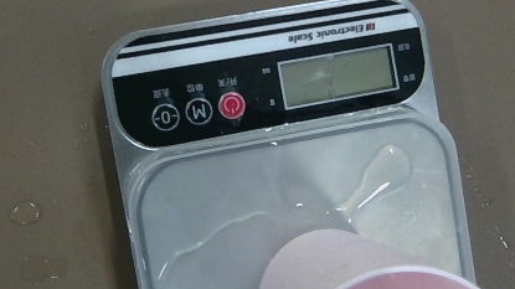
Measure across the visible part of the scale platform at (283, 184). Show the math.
Real size ≈ 14.3 cm
Edge pixels: (125, 214), (456, 153)
Size in pixels = sqrt((456 - 125)^2 + (214 - 153)^2) = 337 px
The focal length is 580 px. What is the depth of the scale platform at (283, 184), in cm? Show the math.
Depth = focal length * real size / size in pixels = 580 * 14.3 / 337 = 24.6 cm
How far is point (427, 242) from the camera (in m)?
0.252
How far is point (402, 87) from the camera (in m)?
0.266
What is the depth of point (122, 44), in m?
0.245
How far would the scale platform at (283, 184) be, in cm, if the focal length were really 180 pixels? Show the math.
Depth = focal length * real size / size in pixels = 180 * 14.3 / 337 = 7.6 cm
